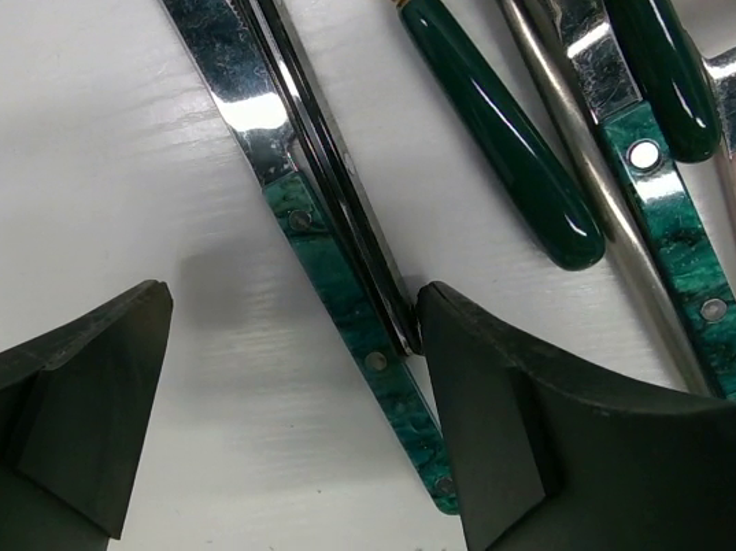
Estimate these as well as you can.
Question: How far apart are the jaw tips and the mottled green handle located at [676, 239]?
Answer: 98 millimeters

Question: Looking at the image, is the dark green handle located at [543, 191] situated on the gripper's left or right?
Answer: right

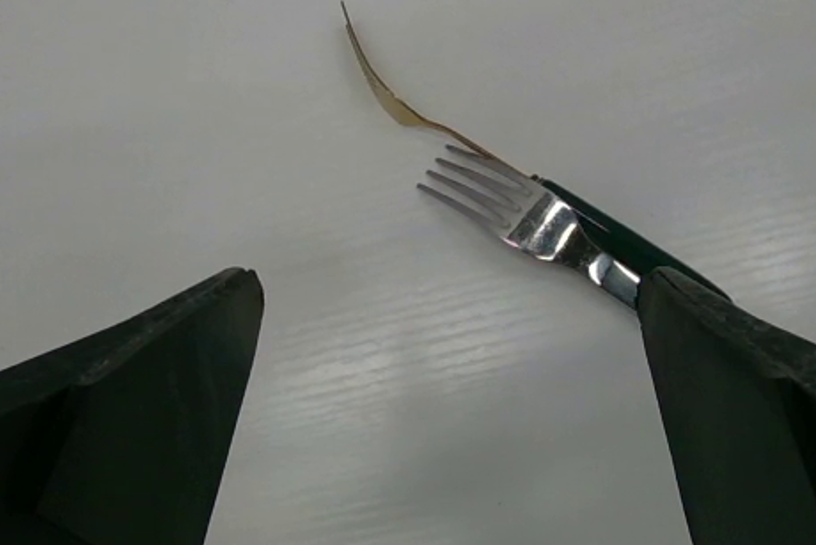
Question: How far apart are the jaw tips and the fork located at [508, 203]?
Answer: 121 millimeters

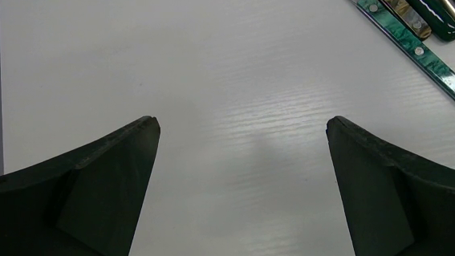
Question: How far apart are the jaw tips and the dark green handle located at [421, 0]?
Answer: 168 millimeters

